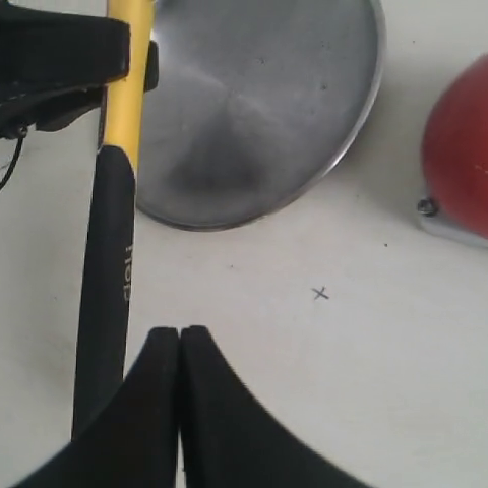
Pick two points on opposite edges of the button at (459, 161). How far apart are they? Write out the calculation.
Actual size ≈ 7.3 cm
Opposite edges: (459, 75), (459, 240)
Apparent size = 240 - 75 = 165 px
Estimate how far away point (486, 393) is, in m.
0.221
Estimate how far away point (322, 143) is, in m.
0.282
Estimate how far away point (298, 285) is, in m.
0.281
